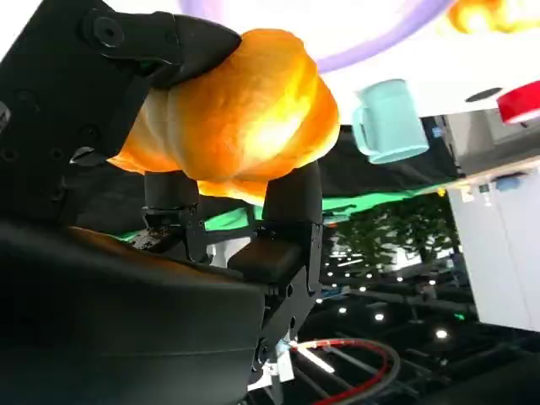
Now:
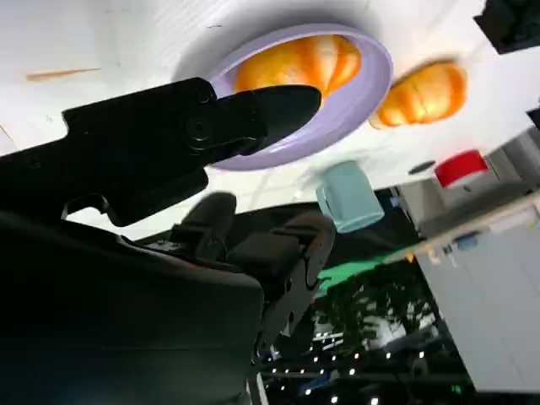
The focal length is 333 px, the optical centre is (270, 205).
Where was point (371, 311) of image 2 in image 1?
[391, 238]
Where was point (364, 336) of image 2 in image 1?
[380, 260]
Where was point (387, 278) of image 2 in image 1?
[413, 210]
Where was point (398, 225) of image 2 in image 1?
[437, 158]
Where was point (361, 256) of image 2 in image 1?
[390, 188]
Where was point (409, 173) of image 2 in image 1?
[466, 101]
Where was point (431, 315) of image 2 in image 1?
[450, 248]
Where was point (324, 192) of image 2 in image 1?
[361, 115]
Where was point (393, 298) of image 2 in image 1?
[415, 229]
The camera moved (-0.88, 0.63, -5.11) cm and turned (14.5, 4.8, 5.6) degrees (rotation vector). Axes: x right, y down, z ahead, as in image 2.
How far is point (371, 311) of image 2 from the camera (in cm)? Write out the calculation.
Same point in image 1: (391, 238)
Lens distortion: small
Without the rotation = (391, 238) rotated by (-14.5, -4.8, -5.6) degrees = (373, 314)
Disparity in y = 314 - 311 = 3 px, too small to triangulate
Estimated depth: about 379.9 cm
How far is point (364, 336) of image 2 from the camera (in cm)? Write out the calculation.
Same point in image 1: (380, 260)
Lens distortion: small
Without the rotation = (380, 260) rotated by (-14.5, -4.8, -5.6) degrees = (366, 339)
Disparity in y = 339 - 336 = 3 px, too small to triangulate
Estimated depth: about 389.3 cm
